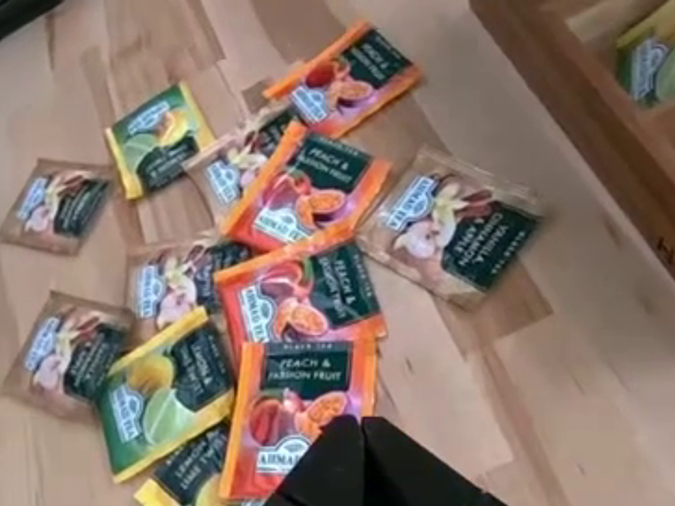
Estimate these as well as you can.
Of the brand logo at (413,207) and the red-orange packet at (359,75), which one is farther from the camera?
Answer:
the red-orange packet
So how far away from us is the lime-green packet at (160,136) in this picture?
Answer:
Around 38.7 cm.
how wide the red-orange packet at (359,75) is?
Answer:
Around 6.8 cm across.
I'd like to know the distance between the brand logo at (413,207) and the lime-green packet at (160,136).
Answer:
Somewhere around 18.3 cm.
